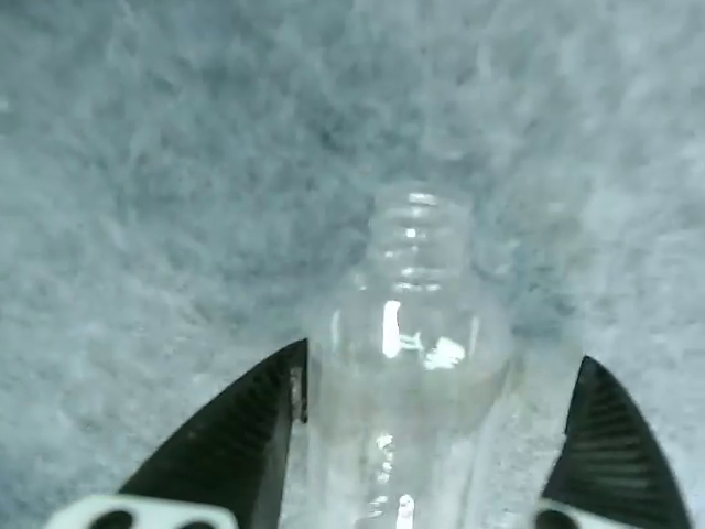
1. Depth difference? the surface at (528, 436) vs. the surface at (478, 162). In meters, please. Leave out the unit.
0.031
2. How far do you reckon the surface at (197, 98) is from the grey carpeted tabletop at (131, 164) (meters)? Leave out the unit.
0.022
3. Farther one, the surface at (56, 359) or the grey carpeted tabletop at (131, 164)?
surface at (56, 359)
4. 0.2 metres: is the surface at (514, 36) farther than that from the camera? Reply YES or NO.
NO
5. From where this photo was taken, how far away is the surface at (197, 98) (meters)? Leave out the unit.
0.103
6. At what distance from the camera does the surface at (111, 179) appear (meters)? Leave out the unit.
0.111
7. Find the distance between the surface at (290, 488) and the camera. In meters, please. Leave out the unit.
0.142
